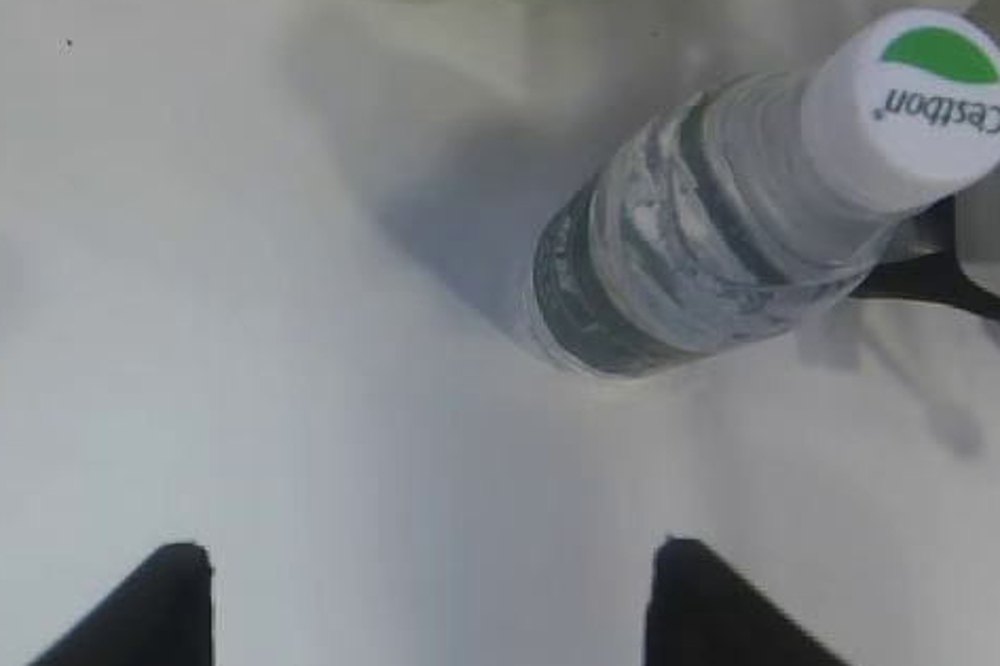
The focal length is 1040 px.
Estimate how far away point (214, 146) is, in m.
0.34
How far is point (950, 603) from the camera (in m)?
0.35
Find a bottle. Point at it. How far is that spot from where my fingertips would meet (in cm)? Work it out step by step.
Where the fingertips would meet: at (433, 616), depth ~ 12.0 cm
Bottle: at (753, 201), depth ~ 20.8 cm
Forward = object depth - fingertip depth = 20.8 - 12.0 = 8.8 cm
Right of the fingertips ~ 6.5 cm
Down from the fingertips ~ -6.0 cm
Distance = sqrt(forward**2 + right**2 + down**2) = sqrt(8.8**2 + 6.5**2 + (-6.0)**2) = 12.5 cm
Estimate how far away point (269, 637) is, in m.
0.32
